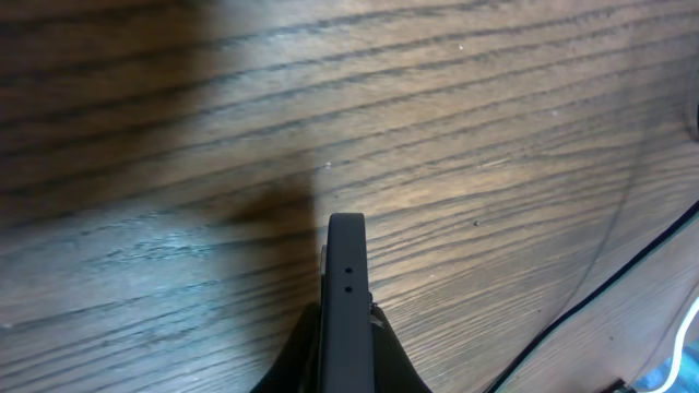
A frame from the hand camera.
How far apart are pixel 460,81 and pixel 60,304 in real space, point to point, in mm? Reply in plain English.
Straight-line distance, pixel 460,81 to pixel 60,304: 122mm.
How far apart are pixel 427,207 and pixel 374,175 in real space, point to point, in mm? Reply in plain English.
Straight-line distance, pixel 427,207 to pixel 374,175: 29mm.
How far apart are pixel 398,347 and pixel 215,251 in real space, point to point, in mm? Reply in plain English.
Straight-line distance, pixel 398,347 to pixel 215,251: 56mm.
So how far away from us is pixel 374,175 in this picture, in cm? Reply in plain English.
From where the picture was taken, pixel 374,175 is about 10.9cm away.
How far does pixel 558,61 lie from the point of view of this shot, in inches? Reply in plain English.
In this image, the depth of pixel 558,61 is roughly 4.8in.
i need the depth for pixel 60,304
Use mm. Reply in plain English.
The camera is separated from pixel 60,304 by 85mm.
